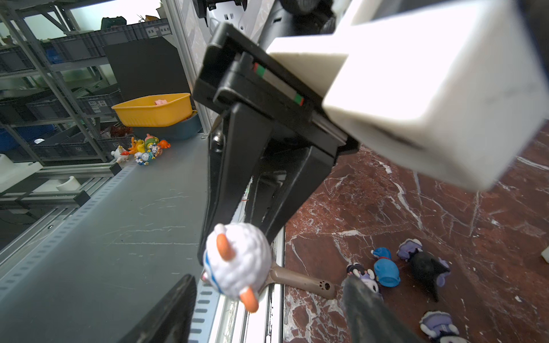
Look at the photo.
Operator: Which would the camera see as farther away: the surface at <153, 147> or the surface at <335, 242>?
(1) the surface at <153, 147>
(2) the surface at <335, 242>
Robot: (1)
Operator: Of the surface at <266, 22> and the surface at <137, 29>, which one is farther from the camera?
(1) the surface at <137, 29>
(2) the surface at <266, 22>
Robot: (1)
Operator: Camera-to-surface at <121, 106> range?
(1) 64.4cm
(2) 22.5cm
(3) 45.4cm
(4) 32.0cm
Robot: (1)
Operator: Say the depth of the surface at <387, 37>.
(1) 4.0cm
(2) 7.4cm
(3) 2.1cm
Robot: (1)
